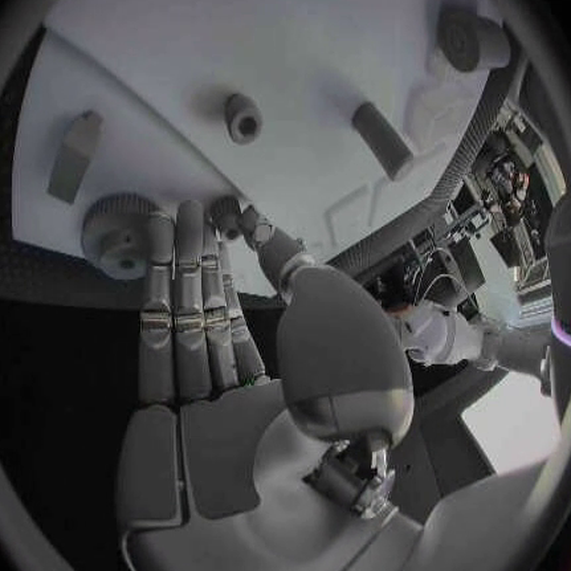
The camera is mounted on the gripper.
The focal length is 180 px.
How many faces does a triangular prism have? A triangular prism has five faces.
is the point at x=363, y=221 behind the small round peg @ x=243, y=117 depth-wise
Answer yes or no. Yes
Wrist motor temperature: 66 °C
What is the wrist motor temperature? The wrist motor temperature is 66 °C.
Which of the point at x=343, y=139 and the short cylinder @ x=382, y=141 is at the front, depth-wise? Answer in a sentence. Out of the point at x=343, y=139 and the short cylinder @ x=382, y=141, closest to the camera is the short cylinder @ x=382, y=141.
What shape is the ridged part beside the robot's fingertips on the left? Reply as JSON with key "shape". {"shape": "round"}
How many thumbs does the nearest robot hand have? The nearest robot hand has one thumb.
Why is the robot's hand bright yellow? The robot's hand isn't bright yellow; it looks grey.
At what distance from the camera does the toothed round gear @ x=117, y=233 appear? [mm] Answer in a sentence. The depth of the toothed round gear @ x=117, y=233 is 67 mm.
